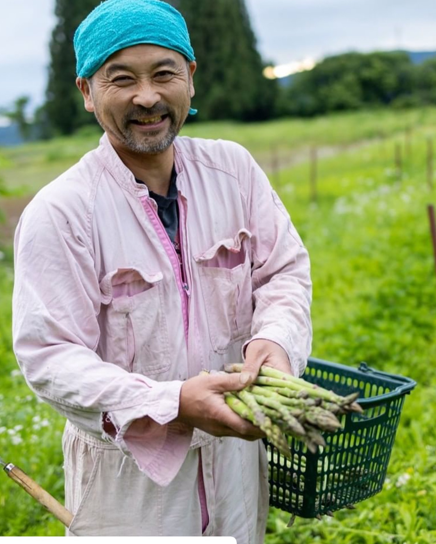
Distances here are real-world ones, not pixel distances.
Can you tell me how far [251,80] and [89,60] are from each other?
173 feet

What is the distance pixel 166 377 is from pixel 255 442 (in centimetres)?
54

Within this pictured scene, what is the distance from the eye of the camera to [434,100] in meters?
53.5

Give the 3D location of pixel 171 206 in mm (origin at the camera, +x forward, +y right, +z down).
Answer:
(2291, -148, -211)

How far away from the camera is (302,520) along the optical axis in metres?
3.65

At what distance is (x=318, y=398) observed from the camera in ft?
6.14

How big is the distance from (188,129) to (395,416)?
33031mm

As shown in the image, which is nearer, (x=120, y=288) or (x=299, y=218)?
(x=120, y=288)

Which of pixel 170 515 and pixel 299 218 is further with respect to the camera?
pixel 299 218

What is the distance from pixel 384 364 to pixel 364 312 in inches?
32.9

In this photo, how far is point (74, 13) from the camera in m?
47.8

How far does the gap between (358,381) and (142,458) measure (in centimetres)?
123

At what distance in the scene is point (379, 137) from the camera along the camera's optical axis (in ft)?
89.5

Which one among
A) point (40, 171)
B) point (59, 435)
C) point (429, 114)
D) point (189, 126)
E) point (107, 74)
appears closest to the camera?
point (107, 74)

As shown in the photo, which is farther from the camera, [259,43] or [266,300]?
[259,43]

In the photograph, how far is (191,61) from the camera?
2.27 m

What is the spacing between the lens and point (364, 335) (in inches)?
220

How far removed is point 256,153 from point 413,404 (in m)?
19.8

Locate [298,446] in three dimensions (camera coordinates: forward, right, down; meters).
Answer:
(2.40, 0.27, 0.58)

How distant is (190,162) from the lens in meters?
2.36

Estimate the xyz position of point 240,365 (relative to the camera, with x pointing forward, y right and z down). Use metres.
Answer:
(2.10, 0.07, 0.27)

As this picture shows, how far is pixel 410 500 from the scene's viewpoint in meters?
3.43

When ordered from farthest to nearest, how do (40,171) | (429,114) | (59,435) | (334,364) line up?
(429,114), (40,171), (59,435), (334,364)
